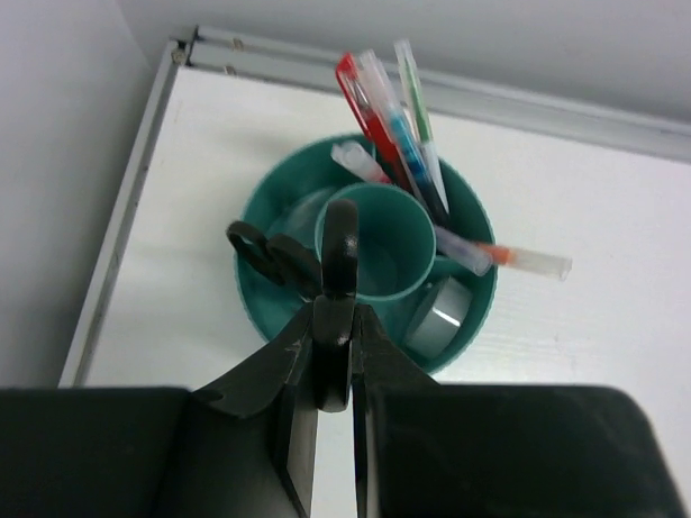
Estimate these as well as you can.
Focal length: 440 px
Between point (0, 198) and point (375, 118), which is nearer the lens?
point (375, 118)
Determine whether point (420, 70) is positioned farther from the camera than point (492, 269).
yes
Guess how far point (302, 143) is from the lens. [metres]
0.366 m
How far from the camera would you say point (336, 85) is in metres?
0.399 m
